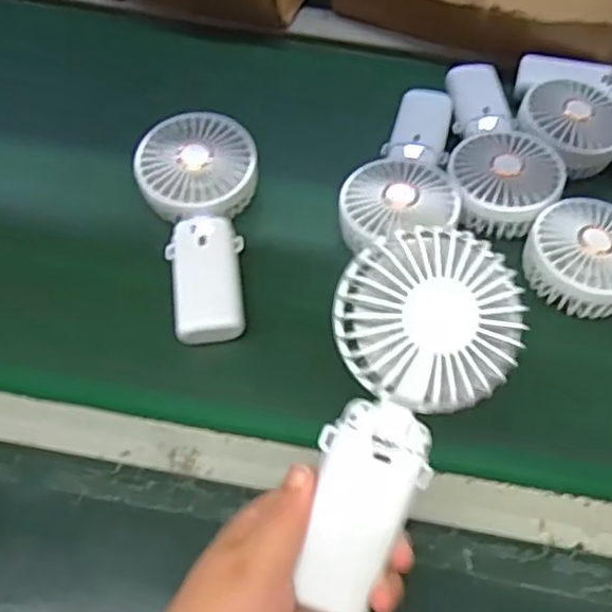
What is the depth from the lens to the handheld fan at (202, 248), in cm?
52.0
